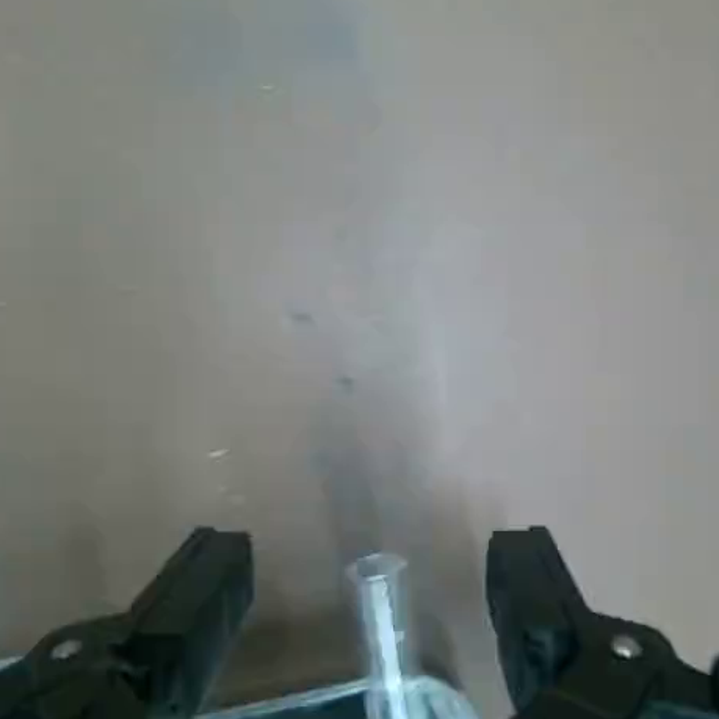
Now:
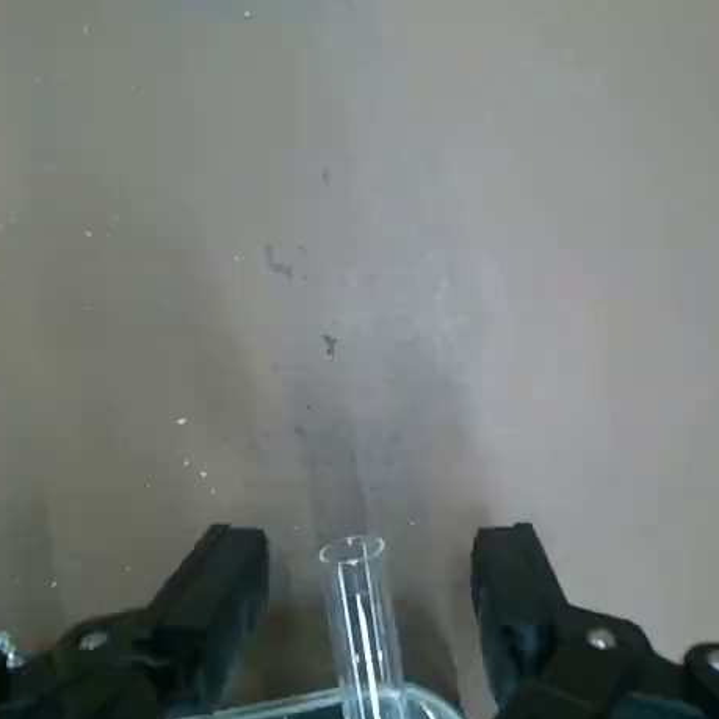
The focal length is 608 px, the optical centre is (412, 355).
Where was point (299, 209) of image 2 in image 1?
[323, 264]
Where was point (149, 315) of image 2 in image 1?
[192, 359]
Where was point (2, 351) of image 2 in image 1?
[61, 391]
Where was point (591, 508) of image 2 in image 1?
[575, 522]
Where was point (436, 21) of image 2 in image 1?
[440, 95]
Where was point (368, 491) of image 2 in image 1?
[387, 510]
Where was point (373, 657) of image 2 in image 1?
[393, 657]
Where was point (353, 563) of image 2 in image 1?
[376, 579]
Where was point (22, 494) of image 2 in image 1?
[84, 517]
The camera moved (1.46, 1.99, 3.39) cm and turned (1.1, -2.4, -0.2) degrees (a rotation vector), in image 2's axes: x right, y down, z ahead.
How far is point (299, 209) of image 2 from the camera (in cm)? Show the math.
Same point in image 1: (323, 264)
Lens distortion: small
Without the rotation = (323, 264) rotated by (-1.1, 2.4, 0.2) degrees = (349, 276)
Shift in y = 276 - 209 = 67 px
Pixels from centre = 276 - 355 = -79 px
Depth = (focal length * move down - pixels from centre * move ahead) / shift = (608 * 1.99 - (-79) * 3.39) / 67 = (1209.92 - (-267.81)) / 67 = 1477.73 / 67 = 22.1 cm
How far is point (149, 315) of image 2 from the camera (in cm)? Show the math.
Same point in image 1: (192, 359)
Lens distortion: small
Without the rotation = (192, 359) rotated by (-1.1, 2.4, 0.2) degrees = (220, 370)
Shift in x = 220 - 149 = 71 px
Pixels from centre = 220 - 412 = -192 px
Depth = (focal length * move right - pixels from centre * move ahead) / shift = (608 * 1.46 - (-192) * 3.39) / 71 = (887.68 - (-650.88)) / 71 = 1538.56 / 71 = 21.7 cm
